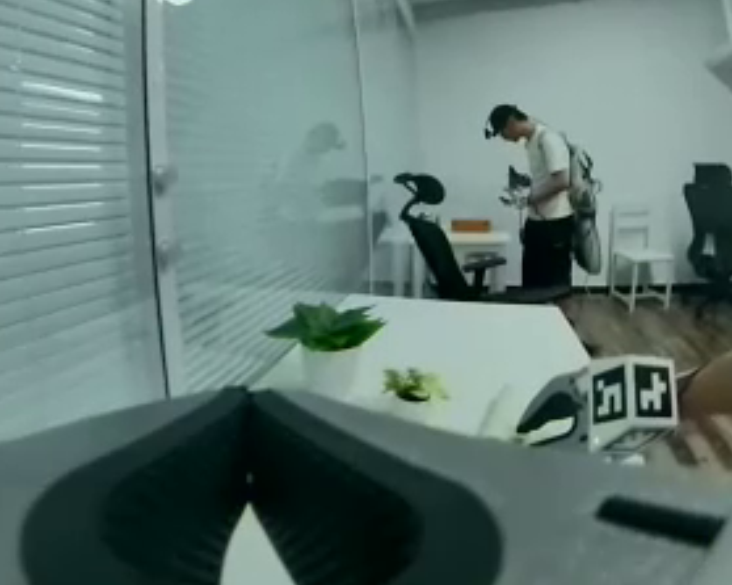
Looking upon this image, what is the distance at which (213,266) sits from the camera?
58.5 centimetres

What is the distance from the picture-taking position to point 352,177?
1.293 metres

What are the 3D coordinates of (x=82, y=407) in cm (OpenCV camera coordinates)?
(-30.8, 15.0, 38.2)

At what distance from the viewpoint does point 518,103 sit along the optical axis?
3.224 metres

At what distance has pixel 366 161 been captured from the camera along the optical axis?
1.459 meters

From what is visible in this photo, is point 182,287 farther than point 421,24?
No

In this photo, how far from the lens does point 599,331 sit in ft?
9.183

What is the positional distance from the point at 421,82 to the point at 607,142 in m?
1.718

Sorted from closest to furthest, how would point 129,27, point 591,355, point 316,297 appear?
point 129,27
point 316,297
point 591,355

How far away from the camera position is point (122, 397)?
440mm

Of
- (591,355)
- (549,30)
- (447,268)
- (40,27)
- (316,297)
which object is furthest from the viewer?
(549,30)

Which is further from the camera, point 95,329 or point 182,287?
point 182,287

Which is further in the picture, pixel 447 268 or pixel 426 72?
pixel 426 72

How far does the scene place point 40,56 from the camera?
0.831 ft

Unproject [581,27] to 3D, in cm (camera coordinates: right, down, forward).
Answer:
(203.1, -214.5, 293.2)

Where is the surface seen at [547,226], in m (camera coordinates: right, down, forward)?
(1.069, -0.345, 2.322)

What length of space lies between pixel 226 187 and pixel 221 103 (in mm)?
142

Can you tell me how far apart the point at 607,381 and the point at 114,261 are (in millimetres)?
580

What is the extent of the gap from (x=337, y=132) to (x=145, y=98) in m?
0.796

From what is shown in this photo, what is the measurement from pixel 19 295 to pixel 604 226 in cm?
396.4

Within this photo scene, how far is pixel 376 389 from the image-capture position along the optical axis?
0.716 metres

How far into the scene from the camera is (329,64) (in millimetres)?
1033

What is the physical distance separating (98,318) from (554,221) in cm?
240.8
